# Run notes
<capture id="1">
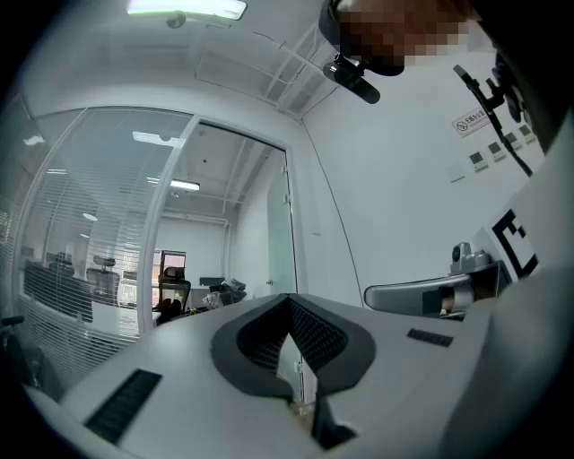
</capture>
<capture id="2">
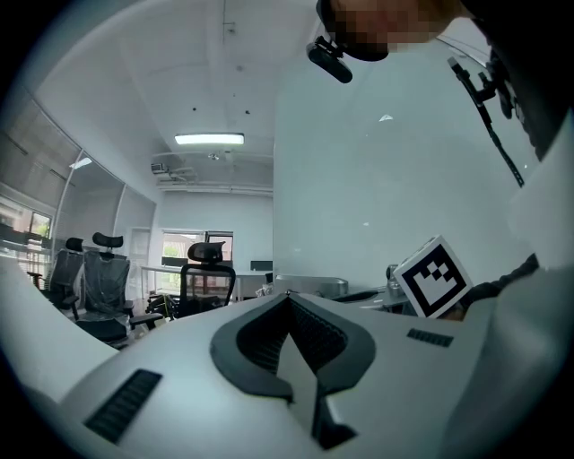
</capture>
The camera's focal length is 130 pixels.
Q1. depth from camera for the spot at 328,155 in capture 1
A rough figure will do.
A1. 4 feet

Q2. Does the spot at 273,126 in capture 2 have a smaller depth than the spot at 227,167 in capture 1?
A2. yes

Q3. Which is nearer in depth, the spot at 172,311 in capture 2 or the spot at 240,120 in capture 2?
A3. the spot at 172,311 in capture 2

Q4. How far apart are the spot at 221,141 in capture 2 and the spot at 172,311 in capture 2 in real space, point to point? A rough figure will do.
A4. 9 feet

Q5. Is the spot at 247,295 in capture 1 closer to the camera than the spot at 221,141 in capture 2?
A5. no

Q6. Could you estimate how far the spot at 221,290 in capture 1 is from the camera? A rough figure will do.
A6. 8 feet

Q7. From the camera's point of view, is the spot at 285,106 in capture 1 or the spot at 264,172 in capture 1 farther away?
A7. the spot at 264,172 in capture 1

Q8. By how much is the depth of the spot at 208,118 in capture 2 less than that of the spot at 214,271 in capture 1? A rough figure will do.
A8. 6 feet

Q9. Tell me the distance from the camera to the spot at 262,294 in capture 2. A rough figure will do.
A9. 6 feet

